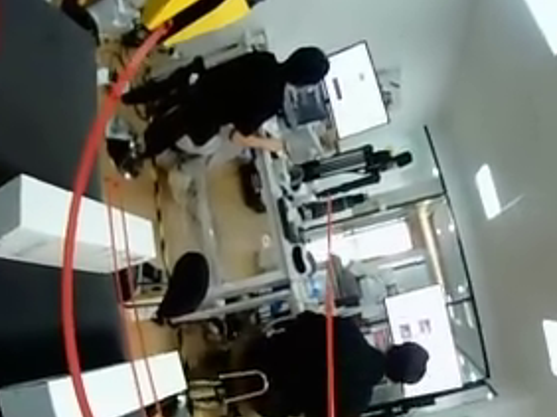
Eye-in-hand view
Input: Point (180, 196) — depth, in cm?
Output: 258cm.
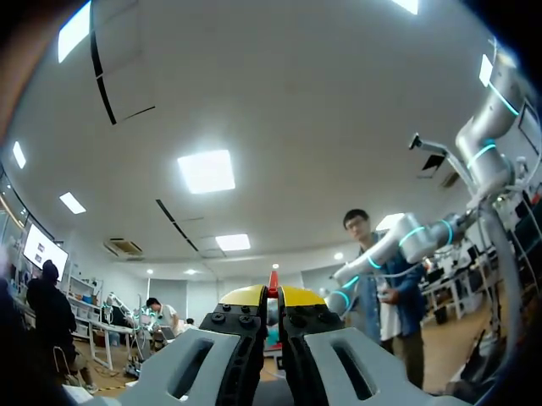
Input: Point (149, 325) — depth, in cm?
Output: 196cm.
